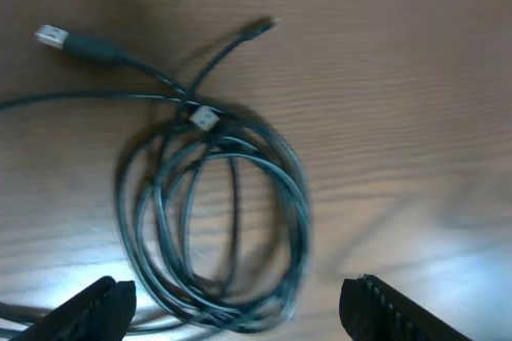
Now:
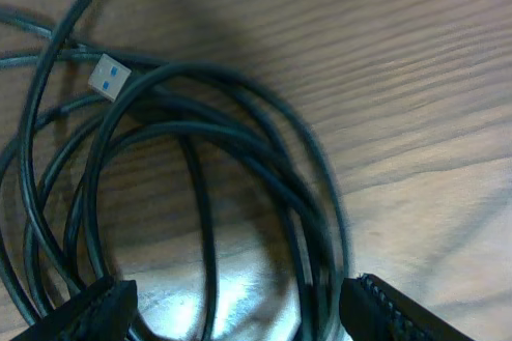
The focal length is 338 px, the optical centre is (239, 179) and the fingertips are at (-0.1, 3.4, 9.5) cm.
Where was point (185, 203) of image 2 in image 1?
[226, 197]
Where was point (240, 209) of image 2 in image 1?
[256, 205]
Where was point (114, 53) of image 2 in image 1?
[207, 103]
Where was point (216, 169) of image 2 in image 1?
[246, 179]
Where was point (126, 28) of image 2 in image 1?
[210, 88]
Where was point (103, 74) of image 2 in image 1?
[201, 115]
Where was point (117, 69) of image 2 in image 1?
[211, 115]
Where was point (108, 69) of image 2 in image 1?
[204, 114]
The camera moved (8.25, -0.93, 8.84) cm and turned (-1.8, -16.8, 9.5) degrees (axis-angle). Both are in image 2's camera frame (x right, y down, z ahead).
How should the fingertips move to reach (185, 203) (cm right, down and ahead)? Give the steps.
Match in image 1: (226, 197)
Lens distortion: small
Corrected for the turn = (226, 197) rotated by (1.8, 16.8, -9.5) degrees = (329, 180)
Parallax in x = 329 - 185 = 144 px
Pixels from centre = 329 - 239 = 90 px
Depth = (focal length × move right - pixels from centre × move ahead) / parallax = (338 × 8.25 - 90 × 8.84) / 144 = (2788.5 - 795.6) / 144 = 1992.9 / 144 = 13.8 cm
Right of the camera = (x - centre x) × depth / focal length = (185 - 239) × 13.8 / 338 = -2.2 cm
Down from the camera = (y - centre y) × depth / focal length = (203 - 179) × 13.8 / 338 = 1.0 cm
From the fingertips = (right, down, depth) - fingertips = (-2.2, 1.0, 13.8) - (-0.1, 3.4, 9.5) = (-2.1, -2.4, 4.3) cm
Between the fingers? no
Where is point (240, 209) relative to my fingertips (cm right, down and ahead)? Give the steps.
Match in image 1: (256, 205)
Lens distortion: small
Corrected for the turn = (256, 205) rotated by (1.8, 16.8, -9.5) degrees = (363, 184)
Parallax in x = 363 - 240 = 123 px
Pixels from centre = 363 - 239 = 124 px
Depth = (focal length × move right - pixels from centre × move ahead) / parallax = (338 × 8.25 - 124 × 8.84) / 123 = (2788.5 - 1096.16) / 123 = 1692.34 / 123 = 13.8 cm
Right of the camera = (x - centre x) × depth / focal length = (240 - 239) × 13.8 / 338 = 0.0 cm
Down from the camera = (y - centre y) × depth / focal length = (209 - 179) × 13.8 / 338 = 1.2 cm
From the fingertips = (right, down, depth) - fingertips = (0.0, 1.2, 13.8) - (-0.1, 3.4, 9.5) = (0.1, -2.2, 4.3) cm
Between the fingers? no
